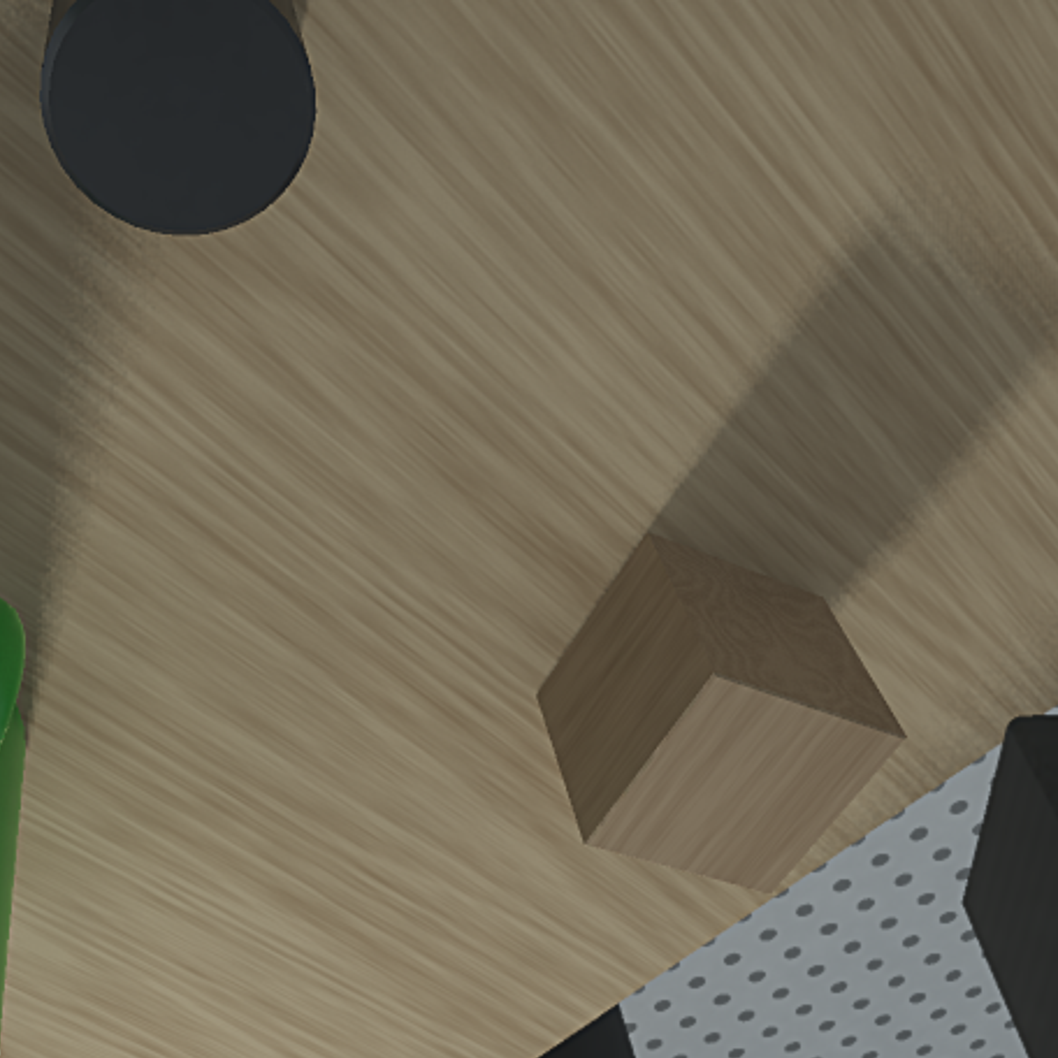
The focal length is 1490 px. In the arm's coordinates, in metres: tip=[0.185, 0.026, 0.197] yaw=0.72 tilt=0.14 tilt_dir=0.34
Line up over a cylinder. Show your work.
Cylinder: pixel (177, 107)
Going straight down, the gripper lands at: (222, 169)
Gap right in the picture ≈ -0.006 m
Gap up in the picture ≈ 0.010 m
Picture right, in the arm's axes = (cos(yaw), sin(yaw)) = (cos(0.72), sin(0.72)) = (0.752, 0.659)
Picture up, in the arm's axes = (-sin(yaw), cos(yaw)) = (-0.659, 0.752)
Move = gap right * picture right + gap up * picture up = -0.006 * (0.752, 0.659) + 0.010 * (-0.659, 0.752) = (-0.011, 0.004) m
Goal = tip + move = (0.185, 0.026) + (-0.011, 0.004) = (0.174, 0.030) m
Length of the move = sqrt((-0.011)^2 + 0.004^2) = 0.012 m
Lined up before moving (within 0.02 m)? 0.012 < 0.02, so yes
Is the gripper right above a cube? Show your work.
Cube: pixel (713, 718)
Going straight down, the gripper lands at: (222, 169)
Gap right in the picture ≈ 0.083 m
Gap up in the picture ≈ -0.113 m
Picture right, in the arm's axes = (cos(yaw), sin(yaw)) = (cos(0.72), sin(0.72)) = (0.752, 0.659)
Picture up, in the arm's axes = (-sin(yaw), cos(yaw)) = (-0.659, 0.752)
Move = gap right * picture right + gap up * picture up = 0.083 * (0.752, 0.659) + (-0.113) * (-0.659, 0.752) = (0.137, -0.030) m
Goal = tip + move = (0.185, 0.026) + (0.137, -0.030) = (0.322, -0.004) m
Length of the move = sqrt(0.137^2 + (-0.030)^2) = 0.140 m
Lined up (within 0.02 m)? 0.140 >= 0.02, so no
